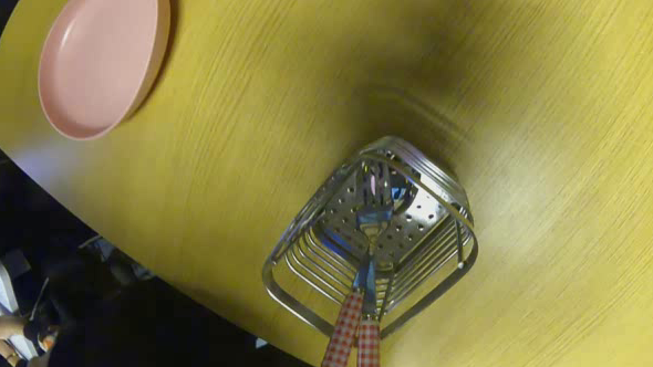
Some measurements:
Which has the lower depth value, the yellow table near (578, 206) or the surface at (255, 269)?
Answer: the yellow table near (578, 206)
distance camera the surface at (389, 259)
Answer: approximately 10.1 in
What's the depth to the surface at (270, 226)?
Answer: approximately 11.3 in
Give the depth of the surface at (161, 105) relative to the camera.
Answer: approximately 11.4 in
The surface at (522, 129) is how far from the camera?
Answer: approximately 8.4 in
Is the gap between the camera and the surface at (433, 259) smaller than 7 in?
Answer: nope
Could you work out the distance between the surface at (433, 259) and the yellow table near (578, 206)?
Answer: approximately 4.6 in
Between the surface at (463, 3) and the surface at (270, 226), what's the distance?
Answer: approximately 9.3 in
